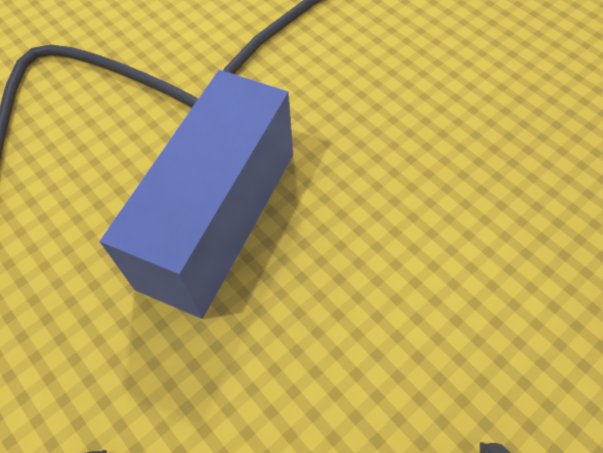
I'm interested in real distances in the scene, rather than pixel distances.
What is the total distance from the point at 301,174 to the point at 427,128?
5.4 centimetres

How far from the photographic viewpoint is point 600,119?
22.2 centimetres

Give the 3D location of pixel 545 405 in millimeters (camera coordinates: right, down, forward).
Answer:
(73, 53, 169)

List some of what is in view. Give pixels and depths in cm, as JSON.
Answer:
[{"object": "block", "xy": [204, 194], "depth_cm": 16.9}]

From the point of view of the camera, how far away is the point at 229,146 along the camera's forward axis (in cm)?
17.7

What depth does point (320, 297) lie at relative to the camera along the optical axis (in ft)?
0.619

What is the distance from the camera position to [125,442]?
16.8 cm

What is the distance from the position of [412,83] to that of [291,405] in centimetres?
13.8

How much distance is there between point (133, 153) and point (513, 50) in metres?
0.164

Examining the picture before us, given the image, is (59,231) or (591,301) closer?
(591,301)

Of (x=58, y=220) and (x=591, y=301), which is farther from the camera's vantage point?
(x=58, y=220)

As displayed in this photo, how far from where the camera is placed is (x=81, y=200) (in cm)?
21.1

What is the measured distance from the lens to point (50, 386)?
17.7 cm

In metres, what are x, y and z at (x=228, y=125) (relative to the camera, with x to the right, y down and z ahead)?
(-0.023, -0.032, 0.182)

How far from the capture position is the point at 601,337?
0.179 meters

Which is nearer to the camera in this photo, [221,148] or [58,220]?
[221,148]

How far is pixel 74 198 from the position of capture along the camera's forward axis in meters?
0.212
